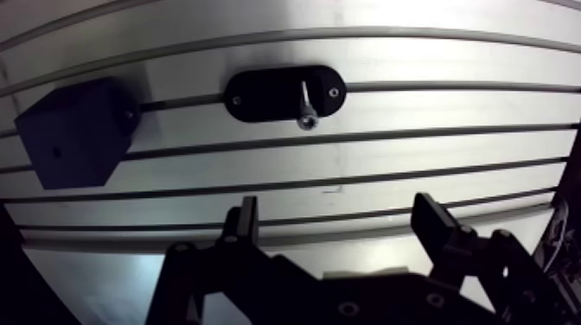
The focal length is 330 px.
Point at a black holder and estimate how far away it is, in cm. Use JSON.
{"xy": [258, 93], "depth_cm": 27.1}
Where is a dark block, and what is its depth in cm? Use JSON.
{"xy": [81, 121], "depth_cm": 22.4}
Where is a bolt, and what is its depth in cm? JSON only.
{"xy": [305, 108], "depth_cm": 24.4}
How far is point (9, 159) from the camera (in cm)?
31.7
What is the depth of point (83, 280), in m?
0.421
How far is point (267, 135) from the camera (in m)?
0.307
